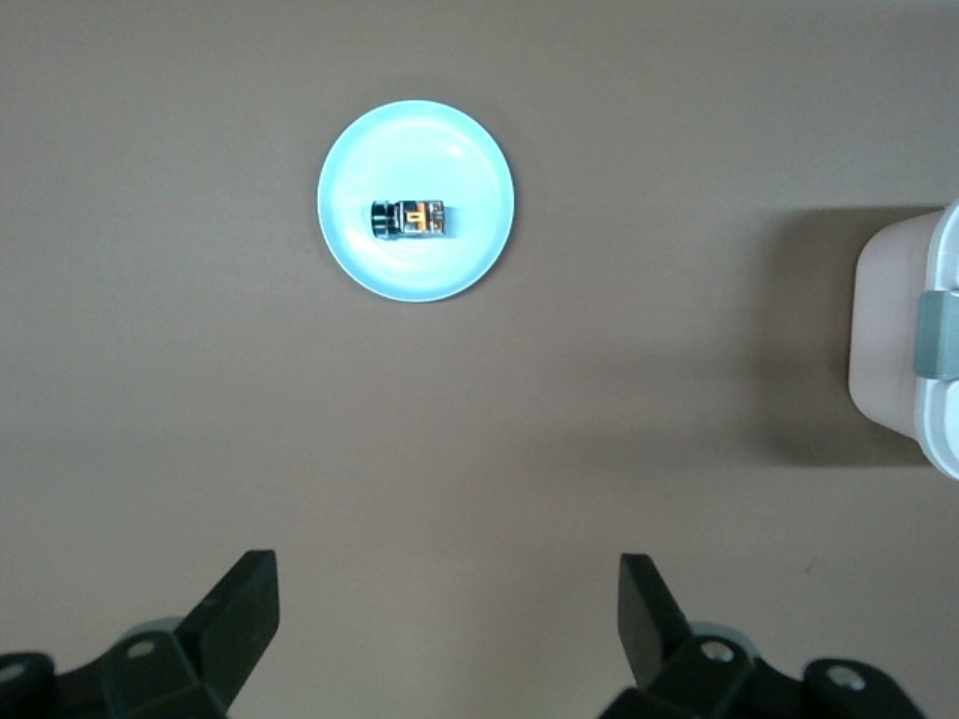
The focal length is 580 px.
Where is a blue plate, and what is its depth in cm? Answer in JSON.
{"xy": [411, 149], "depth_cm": 55.2}
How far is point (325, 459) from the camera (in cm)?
59.7
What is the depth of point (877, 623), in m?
0.614
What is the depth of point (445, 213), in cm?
56.0
